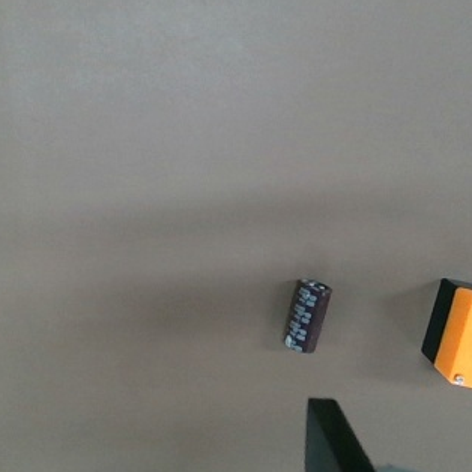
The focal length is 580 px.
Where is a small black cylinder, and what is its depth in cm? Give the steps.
Location: (311, 296)
Opposite edges: (296, 351), (316, 282)
Span in the image = sqrt((316 - 296)^2 + (351 - 282)^2) = 72 px
Actual span: about 6.5 cm
Distance from the camera = focal length * actual span / span in the image = 580 * 6.5 / 72 = 52.4 cm
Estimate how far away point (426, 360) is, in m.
0.553
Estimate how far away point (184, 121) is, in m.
0.523
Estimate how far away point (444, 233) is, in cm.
53.4
